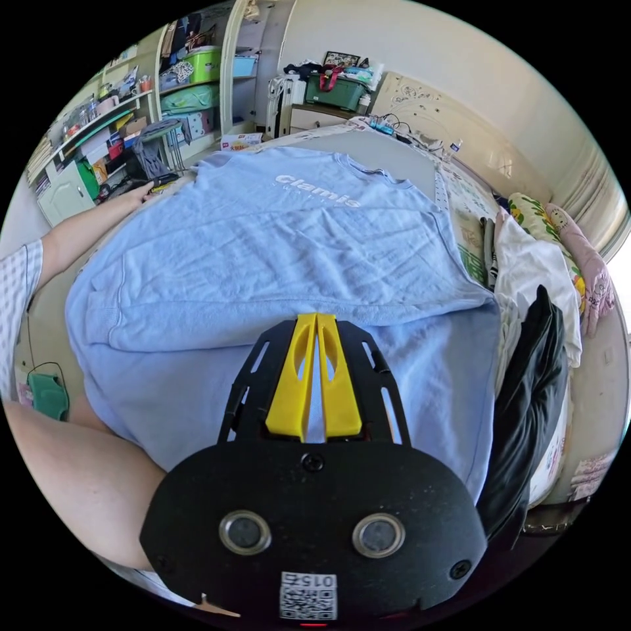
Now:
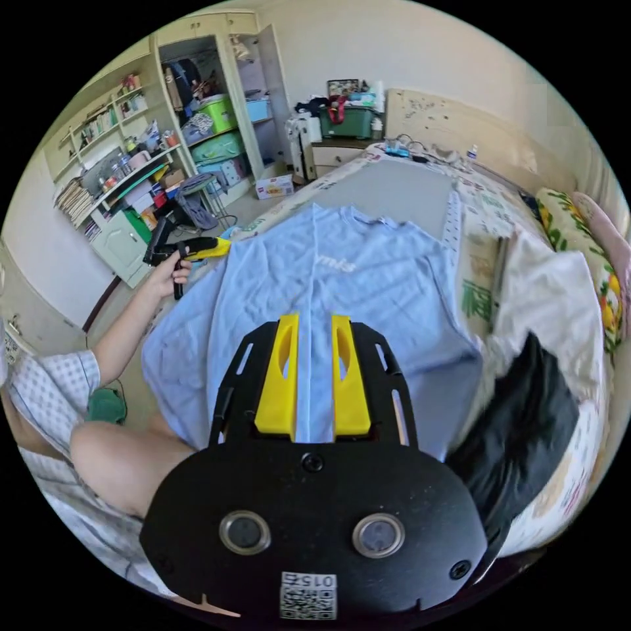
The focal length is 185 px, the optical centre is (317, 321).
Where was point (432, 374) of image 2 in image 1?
[457, 323]
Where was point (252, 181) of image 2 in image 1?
[217, 136]
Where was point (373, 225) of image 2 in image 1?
[371, 174]
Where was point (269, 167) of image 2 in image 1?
[237, 125]
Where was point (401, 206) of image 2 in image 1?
[393, 169]
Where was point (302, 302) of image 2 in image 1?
[301, 227]
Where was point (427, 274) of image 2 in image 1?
[432, 228]
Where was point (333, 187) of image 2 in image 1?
[318, 140]
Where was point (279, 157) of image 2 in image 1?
[250, 117]
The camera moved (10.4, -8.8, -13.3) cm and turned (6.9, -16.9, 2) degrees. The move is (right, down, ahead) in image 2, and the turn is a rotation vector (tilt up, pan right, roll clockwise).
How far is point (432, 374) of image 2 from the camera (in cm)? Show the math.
In image 1: (457, 323)
Lens distortion: too large to triangulate
Estimated depth ≈ 33.6 cm
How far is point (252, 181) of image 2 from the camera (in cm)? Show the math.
In image 1: (217, 136)
Lens distortion: too large to triangulate
Estimated depth ≈ 236.6 cm
